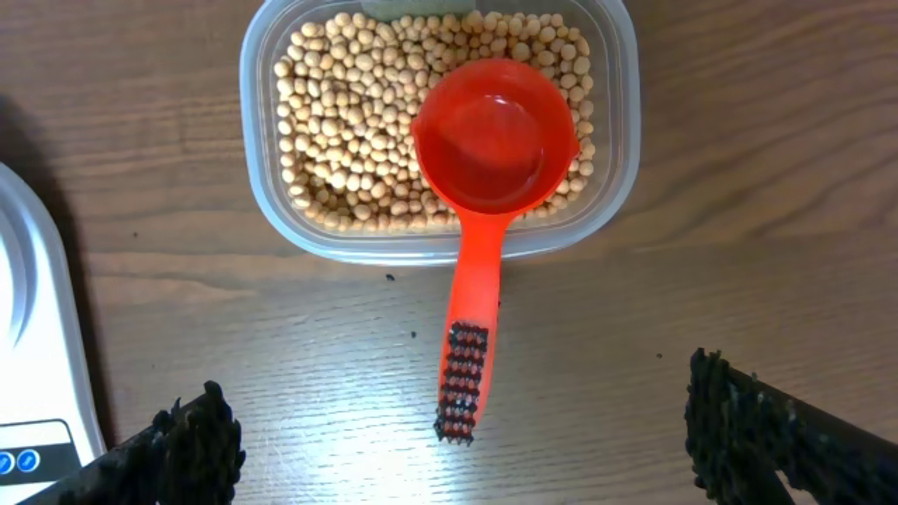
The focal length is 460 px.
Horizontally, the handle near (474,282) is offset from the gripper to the right.
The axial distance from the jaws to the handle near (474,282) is 3.6 in.
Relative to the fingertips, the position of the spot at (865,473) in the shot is lower.
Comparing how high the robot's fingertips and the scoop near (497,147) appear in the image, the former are lower.
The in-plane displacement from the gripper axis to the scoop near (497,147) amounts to 0.9 in right and 1.2 in up.
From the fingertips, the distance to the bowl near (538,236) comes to 4.6 in.
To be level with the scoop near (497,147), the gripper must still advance 4.8 in.
